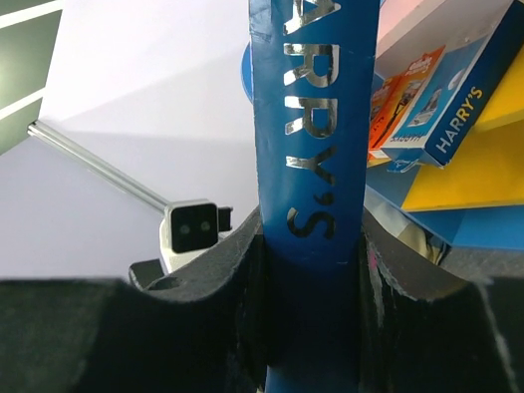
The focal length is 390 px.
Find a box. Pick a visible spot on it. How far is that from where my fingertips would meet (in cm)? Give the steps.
Where the fingertips would meet: at (312, 209), depth ~ 14.9 cm
Box: at (479, 54), depth ~ 39.2 cm
Forward = object depth - fingertip depth = 39.2 - 14.9 = 24.3 cm
Right of the fingertips ~ 16.6 cm
Down from the fingertips ~ -12.2 cm
Straight-line distance = sqrt(forward**2 + right**2 + down**2) = sqrt(24.3**2 + 16.6**2 + (-12.2)**2) = 31.9 cm
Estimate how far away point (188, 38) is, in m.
0.814
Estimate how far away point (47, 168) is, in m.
1.008
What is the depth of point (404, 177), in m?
0.746
